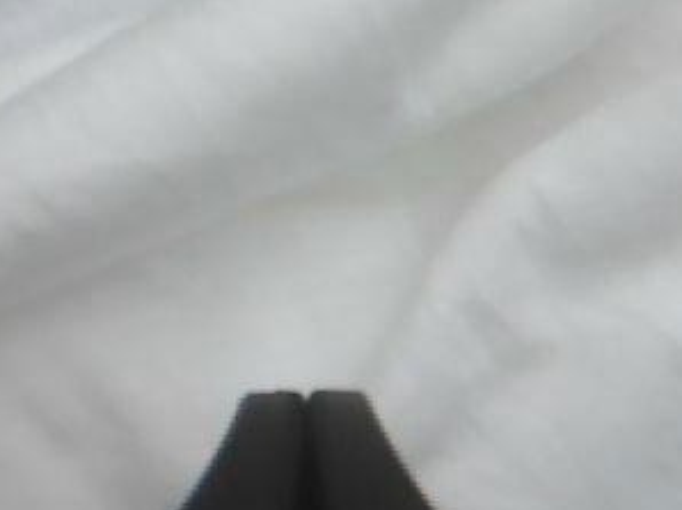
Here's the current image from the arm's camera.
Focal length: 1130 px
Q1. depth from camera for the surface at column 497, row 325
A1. Approx. 0.183 meters

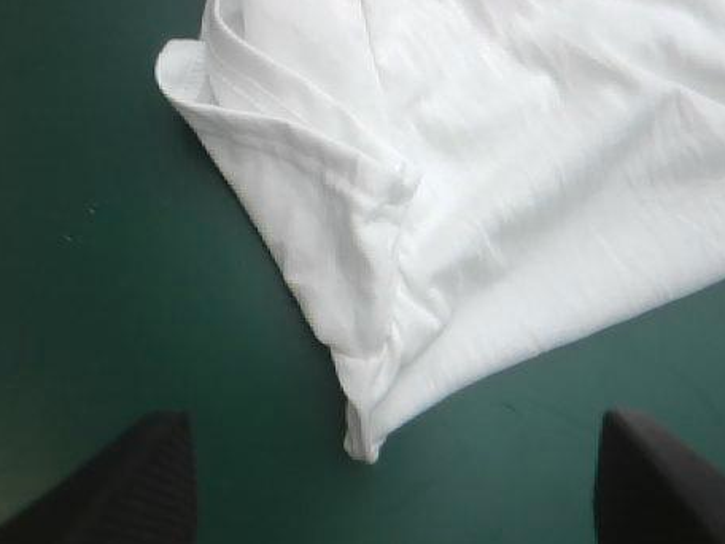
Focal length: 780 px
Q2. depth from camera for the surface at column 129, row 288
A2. Approx. 0.305 meters

